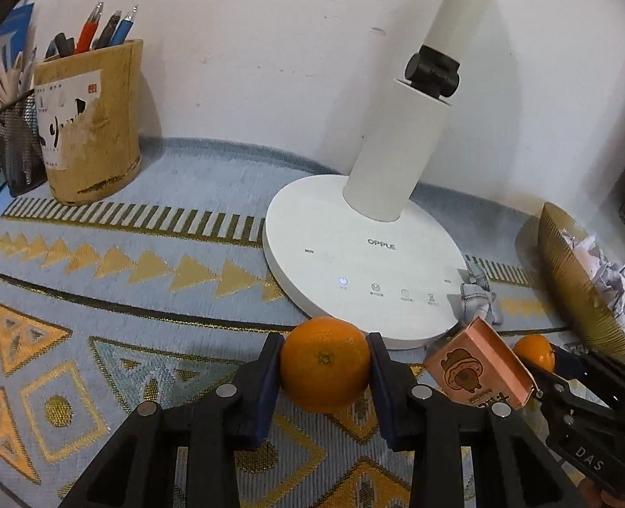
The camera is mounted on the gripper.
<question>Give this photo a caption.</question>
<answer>Robot gripper reaching for an orange on a decorated tabletop.</answer>
<question>At what distance from the camera does the patterned blue-and-gold worktop cloth at 105,294 appear, in centimeters? Return JSON.</question>
<answer>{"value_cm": 15.9}</answer>
<question>What's the difference between how far point 120,217 is and how far the round orange mandarin at 325,364 is from the camera, in centimeters? Return JSON.</question>
<answer>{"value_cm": 11.2}</answer>
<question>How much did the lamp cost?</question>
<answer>The photo doesn't show what the lamp cost, so I can't tell.</answer>
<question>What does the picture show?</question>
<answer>A black two-fingered gripper is at an orange fruit on a patterned cloth, with a white lamp, a pen holder, a small box and another gripper around it.</answer>
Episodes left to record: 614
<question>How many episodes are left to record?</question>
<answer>614 episodes</answer>
